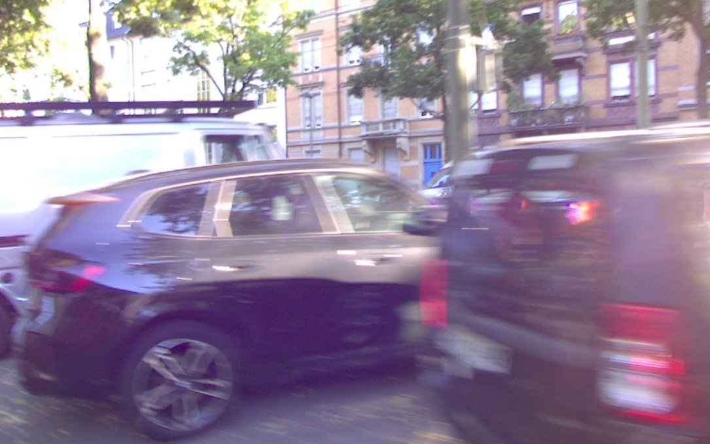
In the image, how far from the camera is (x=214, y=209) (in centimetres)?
395

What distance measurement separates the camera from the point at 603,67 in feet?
107

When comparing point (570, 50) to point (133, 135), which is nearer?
point (133, 135)

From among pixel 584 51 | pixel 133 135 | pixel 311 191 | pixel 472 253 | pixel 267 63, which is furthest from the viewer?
pixel 584 51

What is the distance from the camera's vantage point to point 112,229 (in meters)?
3.75

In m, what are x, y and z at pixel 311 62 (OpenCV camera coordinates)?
(-2.94, -10.37, 43.20)

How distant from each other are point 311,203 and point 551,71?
22.6m

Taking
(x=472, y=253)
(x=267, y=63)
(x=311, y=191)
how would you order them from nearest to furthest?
(x=472, y=253), (x=311, y=191), (x=267, y=63)

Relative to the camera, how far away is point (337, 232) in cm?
434

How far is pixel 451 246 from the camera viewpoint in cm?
321

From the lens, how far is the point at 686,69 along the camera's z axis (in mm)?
30441

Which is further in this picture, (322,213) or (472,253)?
(322,213)

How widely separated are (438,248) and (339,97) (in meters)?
39.7

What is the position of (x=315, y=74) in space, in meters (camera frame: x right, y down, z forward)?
(-2.62, -9.55, 42.96)

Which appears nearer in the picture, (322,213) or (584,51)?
(322,213)

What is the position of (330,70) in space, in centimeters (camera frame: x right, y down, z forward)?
(-160, -959, 4201)

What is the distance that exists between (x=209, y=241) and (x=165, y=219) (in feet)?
1.13

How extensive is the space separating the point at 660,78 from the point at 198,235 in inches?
1256

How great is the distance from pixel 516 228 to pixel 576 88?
33.2 meters

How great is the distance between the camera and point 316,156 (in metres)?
4.80

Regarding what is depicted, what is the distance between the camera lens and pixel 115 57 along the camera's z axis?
55644 millimetres

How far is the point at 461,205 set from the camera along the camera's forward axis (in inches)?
121

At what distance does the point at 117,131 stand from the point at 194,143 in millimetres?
728
